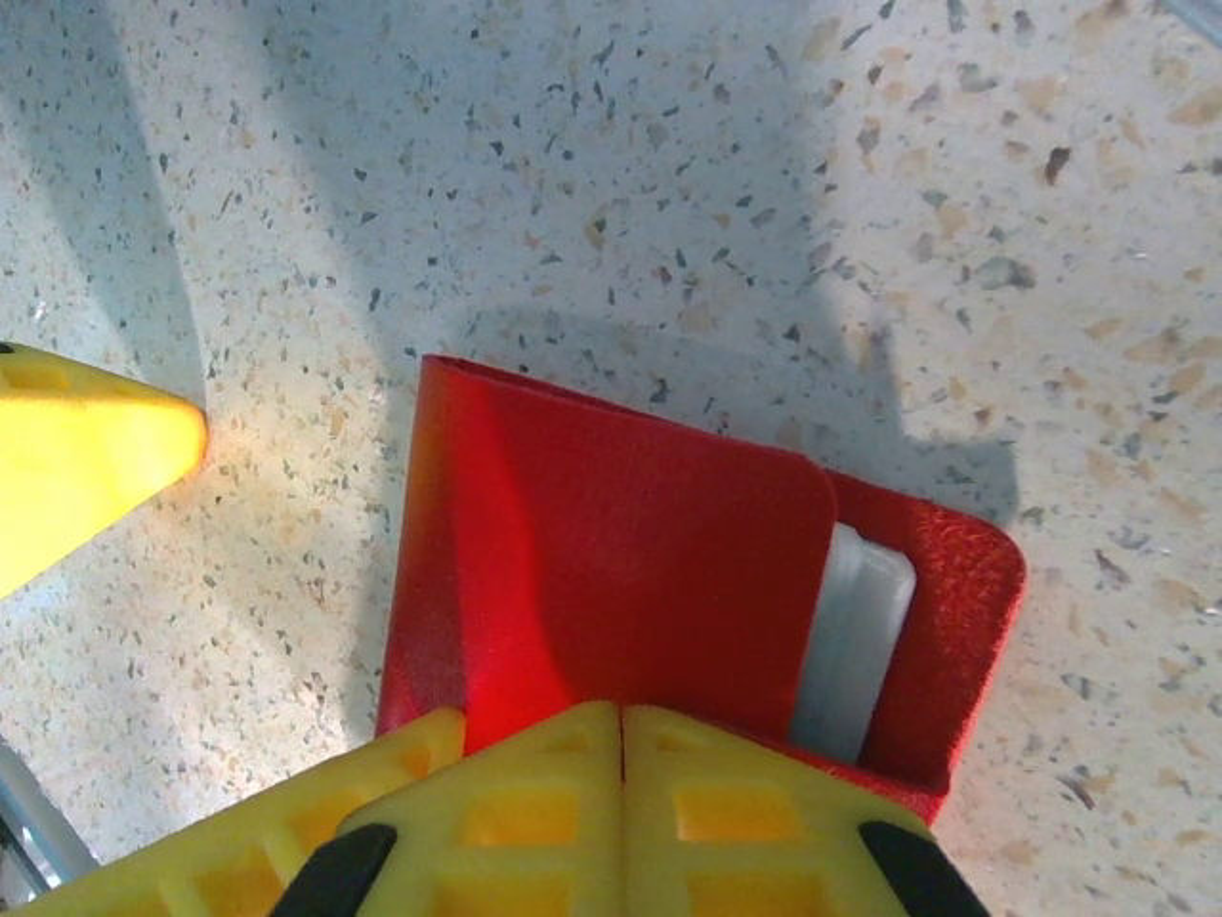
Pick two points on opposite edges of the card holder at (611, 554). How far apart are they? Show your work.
Actual size ≈ 8.7 cm
Edge pixels: (401, 543), (1000, 658)
Size in the image = √((1000 - 401)² + (658 - 543)²) = 610 px
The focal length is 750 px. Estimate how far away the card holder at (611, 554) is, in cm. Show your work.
Depth = focal length · actual size / size in the image = 750 · 8.7 / 610 = 10.7 cm
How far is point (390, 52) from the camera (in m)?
0.125
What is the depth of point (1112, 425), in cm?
7.8
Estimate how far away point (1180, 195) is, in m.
0.073
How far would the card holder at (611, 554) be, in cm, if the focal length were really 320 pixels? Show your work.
Depth = focal length · actual size / size in the image = 320 · 8.7 / 610 = 4.6 cm
